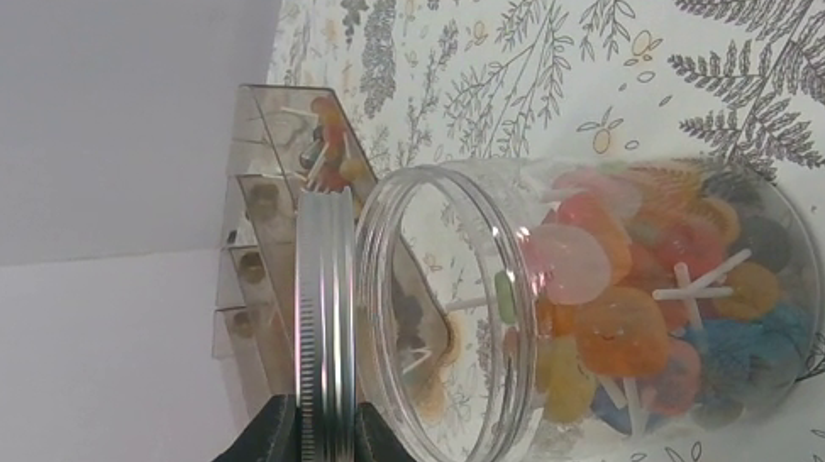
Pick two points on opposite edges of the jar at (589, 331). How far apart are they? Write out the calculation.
Real span ≈ 7.6 cm
Edge pixels: (589, 166), (589, 454)
Apparent span = 454 - 166 = 288 px
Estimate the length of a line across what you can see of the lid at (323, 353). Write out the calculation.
Real span ≈ 1.2 cm
Edge pixels: (295, 353), (354, 353)
Apparent span = 354 - 295 = 59 px
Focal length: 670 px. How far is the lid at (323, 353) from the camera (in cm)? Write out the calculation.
Depth = focal length × real span / apparent span = 670 × 1.2 / 59 = 13.6 cm
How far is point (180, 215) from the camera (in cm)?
82.3
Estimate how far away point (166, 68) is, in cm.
61.8
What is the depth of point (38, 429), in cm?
73.7
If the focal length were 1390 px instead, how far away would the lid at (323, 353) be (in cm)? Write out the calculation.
Depth = focal length × real span / apparent span = 1390 × 1.2 / 59 = 28.3 cm
